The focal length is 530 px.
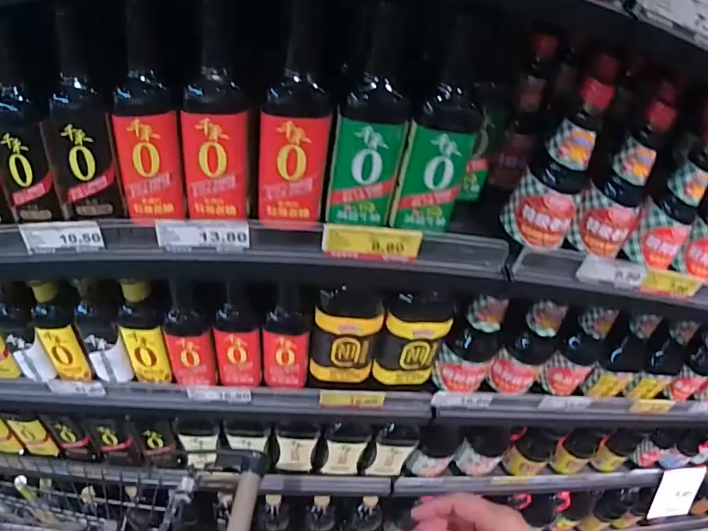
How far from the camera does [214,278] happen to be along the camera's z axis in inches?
23.20

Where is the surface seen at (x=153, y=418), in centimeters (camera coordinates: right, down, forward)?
(-33.6, 24.0, 80.4)

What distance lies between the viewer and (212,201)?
48.0cm

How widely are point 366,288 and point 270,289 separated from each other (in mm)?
110

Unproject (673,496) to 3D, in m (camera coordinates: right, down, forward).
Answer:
(0.809, 0.536, 1.054)

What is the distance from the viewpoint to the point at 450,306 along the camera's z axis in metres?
0.635

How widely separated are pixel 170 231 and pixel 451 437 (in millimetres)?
638

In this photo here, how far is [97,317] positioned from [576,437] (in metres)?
0.889

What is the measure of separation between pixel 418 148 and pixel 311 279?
213mm

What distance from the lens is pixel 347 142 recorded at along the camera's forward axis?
44.9 cm

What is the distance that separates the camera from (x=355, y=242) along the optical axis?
0.510 m

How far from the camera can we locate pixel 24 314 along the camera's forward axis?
0.589 metres

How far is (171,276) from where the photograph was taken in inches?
22.72

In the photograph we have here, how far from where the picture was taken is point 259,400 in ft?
2.328

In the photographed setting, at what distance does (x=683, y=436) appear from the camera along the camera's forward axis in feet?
3.239

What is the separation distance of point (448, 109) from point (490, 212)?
0.185 meters

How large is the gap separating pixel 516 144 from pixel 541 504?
0.937 m

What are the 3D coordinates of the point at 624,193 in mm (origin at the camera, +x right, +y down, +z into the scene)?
(281, -89, 505)
